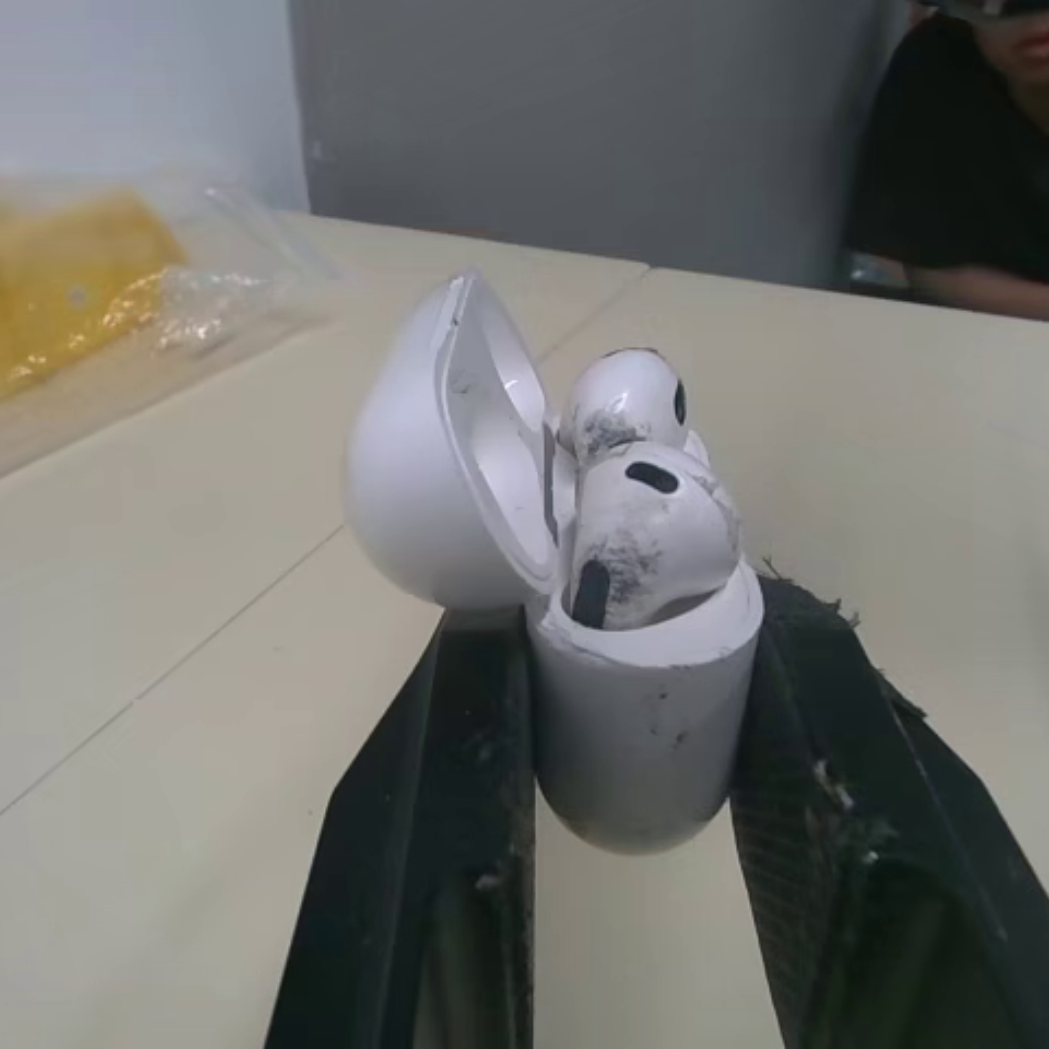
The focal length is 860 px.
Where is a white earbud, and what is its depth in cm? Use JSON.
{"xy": [656, 547], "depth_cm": 6.6}
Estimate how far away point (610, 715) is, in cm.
6.9
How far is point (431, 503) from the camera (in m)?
0.067
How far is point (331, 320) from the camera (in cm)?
53.4
